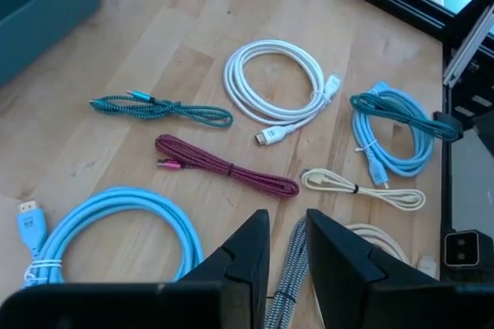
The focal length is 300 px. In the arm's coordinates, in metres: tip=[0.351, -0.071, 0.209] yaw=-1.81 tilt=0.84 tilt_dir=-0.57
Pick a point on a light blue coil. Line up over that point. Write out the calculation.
Light blue coil: at (113, 228)
Where the gripper would land: (197, 272)
Error right in the image ≈ -0.083 m
Error up in the image ≈ 0.038 m
Image right, in the arm's axes = (cos(yaw), sin(yaw)) = (cos(-1.81), sin(-1.81)) = (-0.237, -0.972)
Image up, in the arm's axes = (-sin(yaw), cos(yaw)) = (0.972, -0.237)
Move = error right × image right + error up × image up = -0.083 × (-0.237, -0.972) + 0.038 × (0.972, -0.237) = (0.057, 0.072) m
New position = tip + move = (0.351, -0.071) + (0.057, 0.072) = (0.408, 0.001) m
Distance to move = √(0.057² + 0.072²) = 0.092 m
Lined up already (within 0.02 m)? 0.092 ≥ 0.02, so no
